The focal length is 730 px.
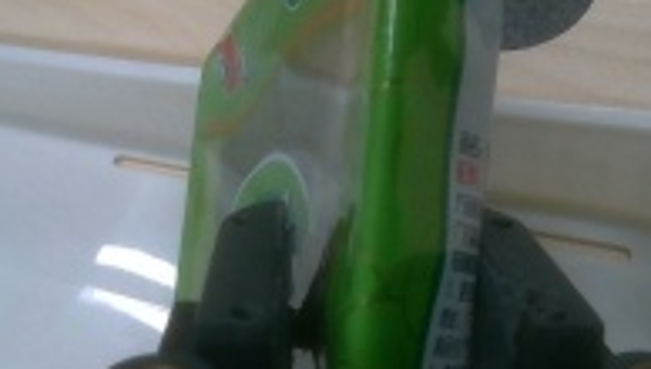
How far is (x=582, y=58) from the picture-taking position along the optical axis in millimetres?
205

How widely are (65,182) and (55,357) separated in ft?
0.186

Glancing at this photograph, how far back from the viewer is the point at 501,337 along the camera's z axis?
3.10 inches

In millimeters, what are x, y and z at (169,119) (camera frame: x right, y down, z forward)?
(-45, -19, 208)

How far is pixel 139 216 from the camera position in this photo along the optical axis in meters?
0.216

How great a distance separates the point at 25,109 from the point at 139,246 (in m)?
0.065

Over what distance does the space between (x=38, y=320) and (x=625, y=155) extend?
16.4cm

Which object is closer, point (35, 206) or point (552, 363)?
point (552, 363)

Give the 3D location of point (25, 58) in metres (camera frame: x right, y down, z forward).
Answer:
(-0.086, -0.036, 0.206)

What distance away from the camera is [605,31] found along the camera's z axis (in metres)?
0.208

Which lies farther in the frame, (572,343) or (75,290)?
(75,290)

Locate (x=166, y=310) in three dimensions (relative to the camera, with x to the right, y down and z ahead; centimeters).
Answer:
(-4.5, 3.5, 20.0)

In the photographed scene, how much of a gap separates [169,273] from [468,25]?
145 mm

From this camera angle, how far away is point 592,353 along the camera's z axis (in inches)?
2.92

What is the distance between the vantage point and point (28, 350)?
0.675 feet

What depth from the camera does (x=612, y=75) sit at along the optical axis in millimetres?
201

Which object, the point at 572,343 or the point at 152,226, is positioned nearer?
the point at 572,343

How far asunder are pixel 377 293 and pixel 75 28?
22.2 cm

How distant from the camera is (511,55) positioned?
0.212 meters

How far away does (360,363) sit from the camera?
0.075 metres

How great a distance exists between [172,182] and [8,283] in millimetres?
60
